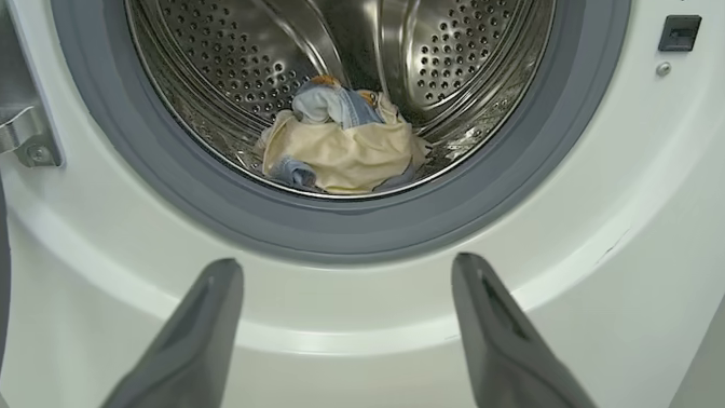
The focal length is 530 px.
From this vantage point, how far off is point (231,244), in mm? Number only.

361

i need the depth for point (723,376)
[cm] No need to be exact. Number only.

63

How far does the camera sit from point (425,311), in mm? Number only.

403

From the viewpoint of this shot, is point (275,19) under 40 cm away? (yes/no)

No

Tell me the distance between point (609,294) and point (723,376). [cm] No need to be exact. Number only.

38

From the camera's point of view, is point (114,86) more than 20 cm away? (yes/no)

Yes

